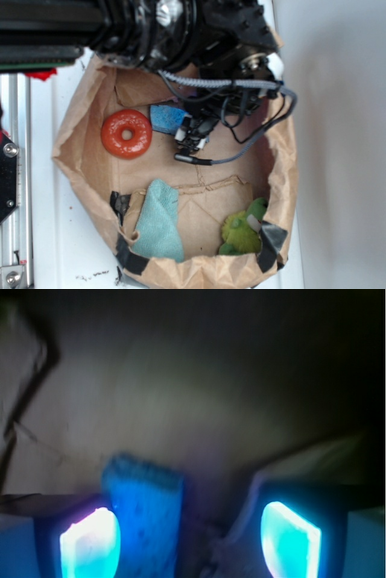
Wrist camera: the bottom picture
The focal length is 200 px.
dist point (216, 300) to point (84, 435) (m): 0.078
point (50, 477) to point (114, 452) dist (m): 0.029
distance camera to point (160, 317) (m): 0.082
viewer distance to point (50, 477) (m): 0.081
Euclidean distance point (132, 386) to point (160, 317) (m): 0.032
